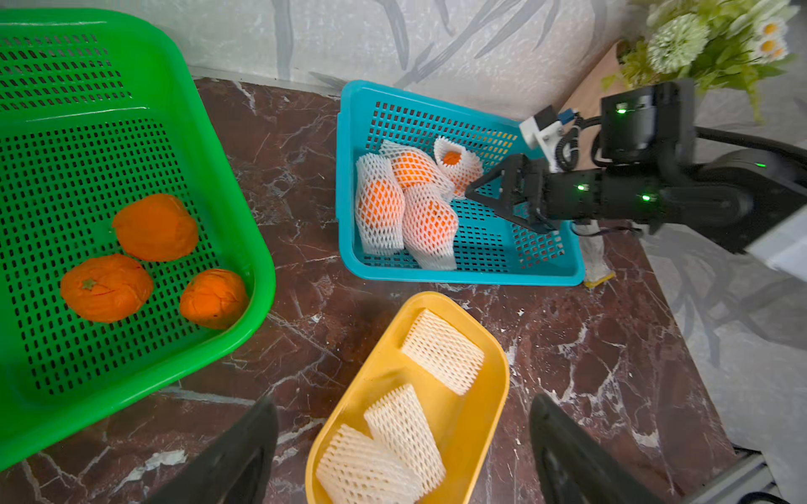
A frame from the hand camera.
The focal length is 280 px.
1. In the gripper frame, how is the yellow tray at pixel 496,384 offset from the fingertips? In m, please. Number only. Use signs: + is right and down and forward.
0.120, 0.214, 0.186
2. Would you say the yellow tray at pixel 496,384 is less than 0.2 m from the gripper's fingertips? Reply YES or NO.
NO
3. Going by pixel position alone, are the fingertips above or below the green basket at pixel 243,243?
below
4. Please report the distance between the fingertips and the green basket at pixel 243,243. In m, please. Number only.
0.247
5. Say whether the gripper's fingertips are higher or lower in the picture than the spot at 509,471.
higher
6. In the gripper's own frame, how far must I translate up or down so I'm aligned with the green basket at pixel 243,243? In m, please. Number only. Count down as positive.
0.032
